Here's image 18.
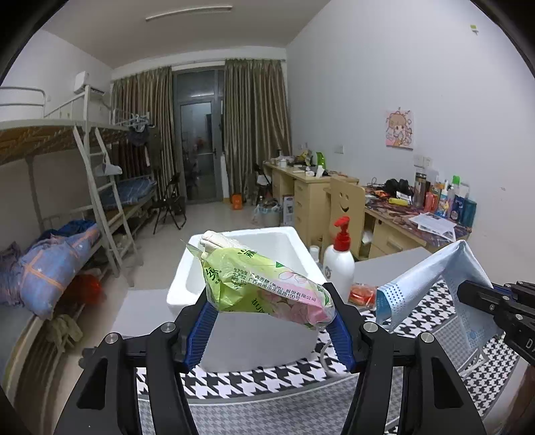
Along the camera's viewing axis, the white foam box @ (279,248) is 0.35 metres out.
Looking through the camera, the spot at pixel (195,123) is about 3.20 metres away.
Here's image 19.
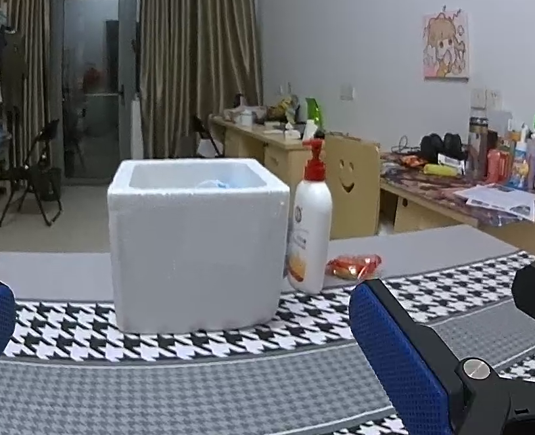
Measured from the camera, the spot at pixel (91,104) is 3.61 metres away.
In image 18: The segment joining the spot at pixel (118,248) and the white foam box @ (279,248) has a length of 1.93 metres.
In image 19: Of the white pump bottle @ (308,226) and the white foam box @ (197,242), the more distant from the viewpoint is the white pump bottle.
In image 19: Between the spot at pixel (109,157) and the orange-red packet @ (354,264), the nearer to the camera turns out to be the orange-red packet @ (354,264).
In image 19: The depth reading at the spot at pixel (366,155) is 1.31 metres.
